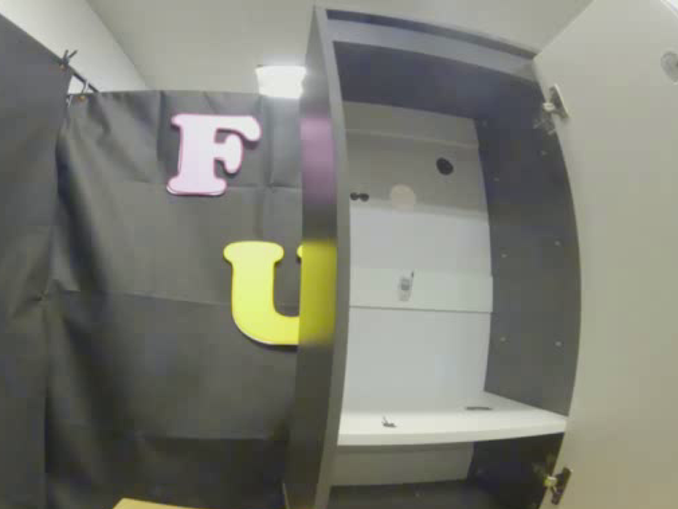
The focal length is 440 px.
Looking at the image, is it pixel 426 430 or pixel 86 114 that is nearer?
pixel 426 430

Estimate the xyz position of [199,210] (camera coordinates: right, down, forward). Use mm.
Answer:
(-120, -46, 361)

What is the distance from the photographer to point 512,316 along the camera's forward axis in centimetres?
21.7

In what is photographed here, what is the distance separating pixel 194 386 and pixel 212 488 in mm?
100

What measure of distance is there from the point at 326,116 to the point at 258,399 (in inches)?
9.96

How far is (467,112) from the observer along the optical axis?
0.254 metres

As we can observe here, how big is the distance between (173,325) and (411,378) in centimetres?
19.3

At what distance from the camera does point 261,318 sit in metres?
0.338

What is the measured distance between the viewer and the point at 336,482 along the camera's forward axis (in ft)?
0.652

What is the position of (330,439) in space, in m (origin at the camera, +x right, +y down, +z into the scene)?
(0.001, 0.064, 0.123)

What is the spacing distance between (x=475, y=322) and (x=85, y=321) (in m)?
0.282

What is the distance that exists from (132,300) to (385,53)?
271 millimetres

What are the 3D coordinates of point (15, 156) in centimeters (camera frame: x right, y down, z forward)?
(-25.3, -10.4, 27.1)

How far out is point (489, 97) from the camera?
22.9cm

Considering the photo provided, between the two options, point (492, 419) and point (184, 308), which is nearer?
point (492, 419)

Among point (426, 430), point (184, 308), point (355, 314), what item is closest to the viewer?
point (426, 430)

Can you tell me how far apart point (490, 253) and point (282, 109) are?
28.7 cm

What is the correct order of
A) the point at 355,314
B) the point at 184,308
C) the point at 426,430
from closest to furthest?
1. the point at 426,430
2. the point at 355,314
3. the point at 184,308

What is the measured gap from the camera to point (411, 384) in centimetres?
21.9

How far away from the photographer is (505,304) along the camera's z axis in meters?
0.226

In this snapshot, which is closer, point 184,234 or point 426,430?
point 426,430

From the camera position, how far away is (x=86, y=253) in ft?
1.007

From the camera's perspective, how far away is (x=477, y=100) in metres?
0.234
